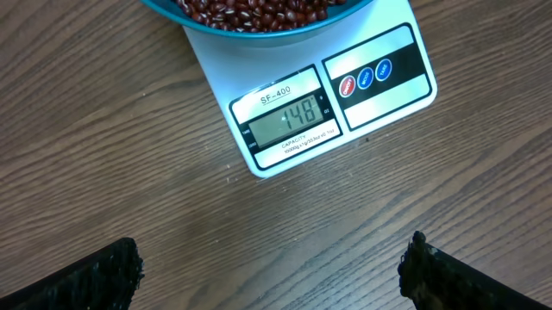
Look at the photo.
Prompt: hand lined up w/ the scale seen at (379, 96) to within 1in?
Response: no

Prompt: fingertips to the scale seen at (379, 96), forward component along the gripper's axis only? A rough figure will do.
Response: around 13cm

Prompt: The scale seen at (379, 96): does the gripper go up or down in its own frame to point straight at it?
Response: up

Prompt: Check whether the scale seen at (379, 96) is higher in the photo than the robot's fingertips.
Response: yes

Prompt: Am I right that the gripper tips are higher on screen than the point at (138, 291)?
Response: yes

